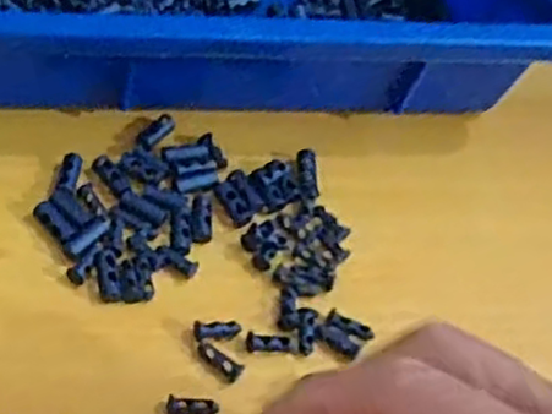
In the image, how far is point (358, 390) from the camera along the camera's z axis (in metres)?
0.23

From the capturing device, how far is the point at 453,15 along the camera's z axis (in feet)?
1.39

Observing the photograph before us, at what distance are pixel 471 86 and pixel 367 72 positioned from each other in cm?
5.0

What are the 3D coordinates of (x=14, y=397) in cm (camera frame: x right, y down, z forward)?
(-8.5, 6.3, 27.0)

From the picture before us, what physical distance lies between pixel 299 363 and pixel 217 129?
104mm

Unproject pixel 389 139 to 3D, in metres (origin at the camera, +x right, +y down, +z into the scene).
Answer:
(0.047, -0.030, 0.383)

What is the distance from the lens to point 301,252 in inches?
13.12

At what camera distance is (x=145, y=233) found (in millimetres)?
319

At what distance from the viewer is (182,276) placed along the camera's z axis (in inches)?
12.34

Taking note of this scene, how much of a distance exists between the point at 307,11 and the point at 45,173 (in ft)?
0.51

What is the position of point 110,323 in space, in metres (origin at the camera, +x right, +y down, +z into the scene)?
(-0.058, 0.041, 0.296)

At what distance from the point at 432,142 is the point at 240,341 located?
0.14 meters

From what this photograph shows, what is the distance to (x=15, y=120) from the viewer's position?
0.34 meters

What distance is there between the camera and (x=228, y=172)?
1.139 feet

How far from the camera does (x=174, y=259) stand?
0.32 meters

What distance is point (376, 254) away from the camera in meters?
0.35
